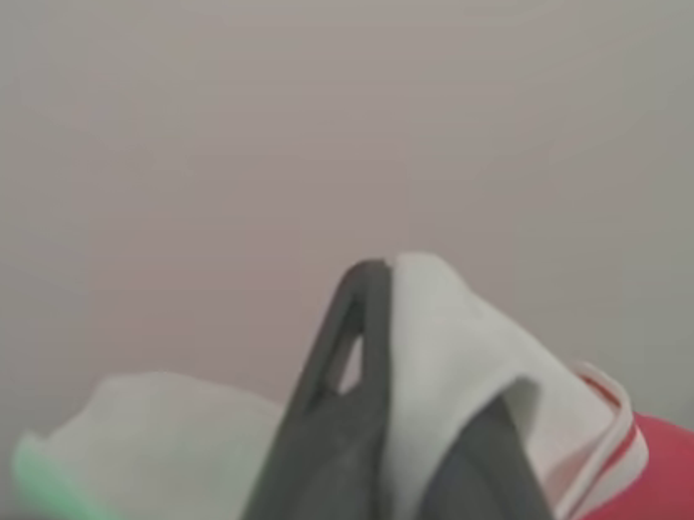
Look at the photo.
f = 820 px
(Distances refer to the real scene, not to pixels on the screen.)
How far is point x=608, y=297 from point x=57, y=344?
32.1 cm

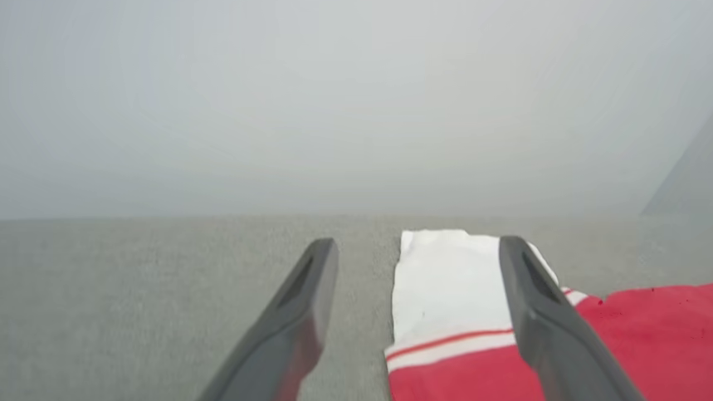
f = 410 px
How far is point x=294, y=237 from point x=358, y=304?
8.7 cm

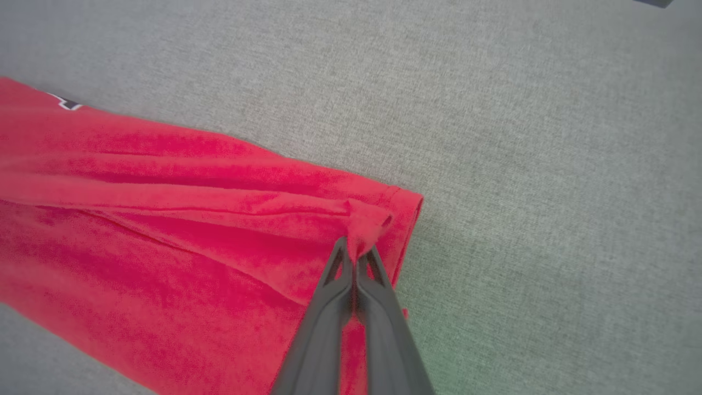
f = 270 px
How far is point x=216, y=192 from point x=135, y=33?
18.5 cm

